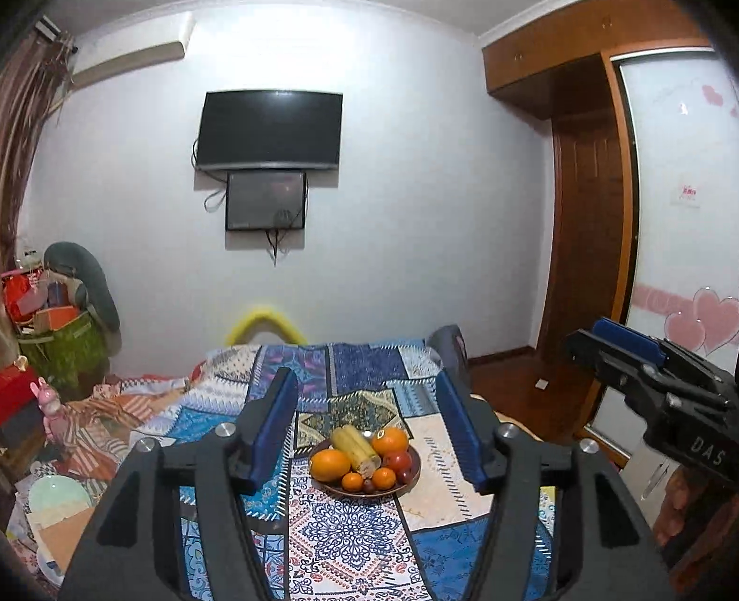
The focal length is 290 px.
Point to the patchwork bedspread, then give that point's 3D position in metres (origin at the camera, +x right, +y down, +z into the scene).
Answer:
(349,528), at (-0.028, 0.328, 0.322)

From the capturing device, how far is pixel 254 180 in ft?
3.979

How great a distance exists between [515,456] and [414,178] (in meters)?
1.668

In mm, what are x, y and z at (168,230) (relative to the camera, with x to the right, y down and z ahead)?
(-1010, -351, 1181)

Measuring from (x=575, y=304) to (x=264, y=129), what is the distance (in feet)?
7.479

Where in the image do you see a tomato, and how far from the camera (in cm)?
(399, 461), 41.5 cm

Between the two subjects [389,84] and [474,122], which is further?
[474,122]

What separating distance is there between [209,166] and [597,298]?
2.464m

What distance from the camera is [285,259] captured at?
142.9 centimetres

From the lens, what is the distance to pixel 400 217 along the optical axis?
157.3cm

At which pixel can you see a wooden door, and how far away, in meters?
(590, 249), 1.602 meters

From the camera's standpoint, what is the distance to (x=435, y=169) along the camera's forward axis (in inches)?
61.85

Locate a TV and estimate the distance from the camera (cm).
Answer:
(271, 131), 117.2 cm

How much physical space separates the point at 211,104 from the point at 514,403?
239.6cm

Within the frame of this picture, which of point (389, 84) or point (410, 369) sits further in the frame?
point (389, 84)

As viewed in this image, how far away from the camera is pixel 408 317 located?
5.725 ft

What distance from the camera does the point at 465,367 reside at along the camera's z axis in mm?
1670

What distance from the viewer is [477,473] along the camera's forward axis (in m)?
0.064

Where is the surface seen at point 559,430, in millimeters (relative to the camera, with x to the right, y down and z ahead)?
(1069, 734, 1263)

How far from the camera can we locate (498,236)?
6.024ft

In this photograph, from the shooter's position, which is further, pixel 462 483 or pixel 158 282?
pixel 158 282
